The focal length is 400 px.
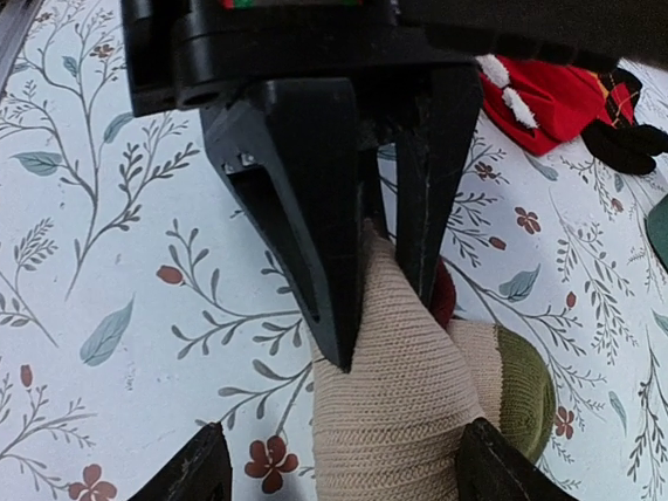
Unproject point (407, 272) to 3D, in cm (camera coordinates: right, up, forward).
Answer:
(2.1, -0.6, 11.2)

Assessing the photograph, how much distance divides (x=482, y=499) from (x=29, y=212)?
0.20 metres

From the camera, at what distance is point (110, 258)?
141 millimetres

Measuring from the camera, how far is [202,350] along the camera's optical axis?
133 millimetres

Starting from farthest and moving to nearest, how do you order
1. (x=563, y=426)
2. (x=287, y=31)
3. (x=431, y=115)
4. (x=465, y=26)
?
1. (x=563, y=426)
2. (x=431, y=115)
3. (x=287, y=31)
4. (x=465, y=26)

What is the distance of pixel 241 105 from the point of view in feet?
0.24

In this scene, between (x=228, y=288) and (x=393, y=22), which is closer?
(x=393, y=22)

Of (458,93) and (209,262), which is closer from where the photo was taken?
(458,93)

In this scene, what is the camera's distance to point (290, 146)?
7.2 centimetres

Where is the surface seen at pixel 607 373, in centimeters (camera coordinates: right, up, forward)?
(13.4, -6.2, 15.8)

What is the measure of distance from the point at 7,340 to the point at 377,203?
150 mm

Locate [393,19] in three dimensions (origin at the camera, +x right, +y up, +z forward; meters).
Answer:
(0.013, 0.050, 0.075)

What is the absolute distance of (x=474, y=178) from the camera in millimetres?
201

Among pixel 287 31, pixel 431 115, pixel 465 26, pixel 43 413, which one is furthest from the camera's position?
pixel 43 413

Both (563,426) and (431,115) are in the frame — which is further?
(563,426)

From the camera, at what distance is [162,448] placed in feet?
0.37

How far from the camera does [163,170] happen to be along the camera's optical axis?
166 mm

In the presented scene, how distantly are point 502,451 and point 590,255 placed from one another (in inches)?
6.50

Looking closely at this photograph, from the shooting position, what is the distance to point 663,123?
0.32m

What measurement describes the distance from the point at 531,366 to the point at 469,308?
1.57 inches

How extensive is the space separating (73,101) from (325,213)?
18.6 centimetres

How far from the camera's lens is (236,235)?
0.517 ft

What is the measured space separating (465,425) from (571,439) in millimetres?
92
